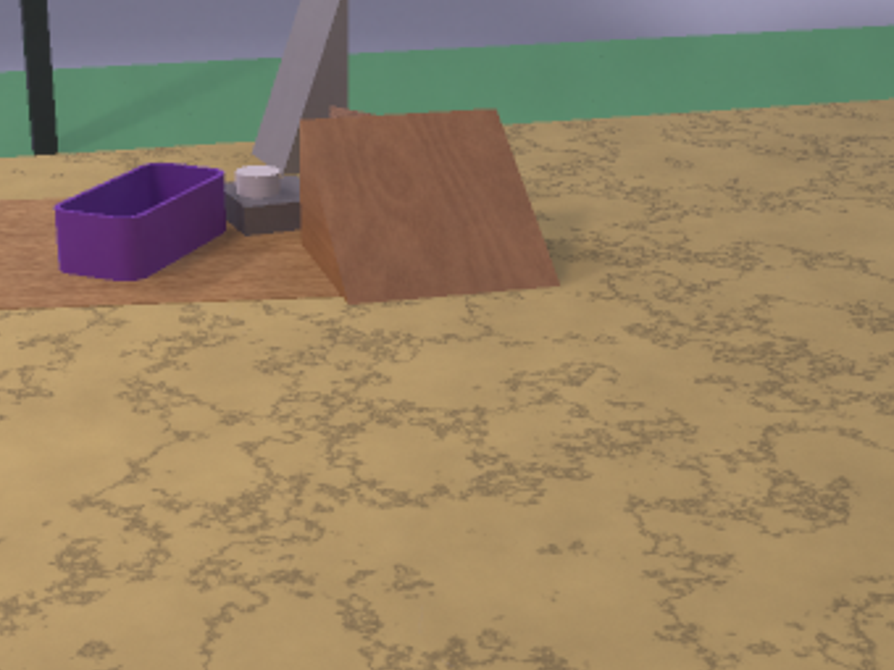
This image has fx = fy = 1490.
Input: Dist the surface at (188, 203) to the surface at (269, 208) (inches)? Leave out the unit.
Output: 2.8
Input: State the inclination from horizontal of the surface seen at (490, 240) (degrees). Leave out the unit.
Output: 34
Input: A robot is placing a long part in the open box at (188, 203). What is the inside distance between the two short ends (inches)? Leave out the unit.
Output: 5.0
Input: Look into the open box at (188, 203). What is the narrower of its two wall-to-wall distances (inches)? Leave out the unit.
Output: 2.3
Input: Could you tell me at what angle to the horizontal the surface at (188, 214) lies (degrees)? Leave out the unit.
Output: 90
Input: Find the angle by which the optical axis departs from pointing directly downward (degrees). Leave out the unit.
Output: 69
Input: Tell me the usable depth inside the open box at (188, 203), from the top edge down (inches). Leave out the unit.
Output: 1.5
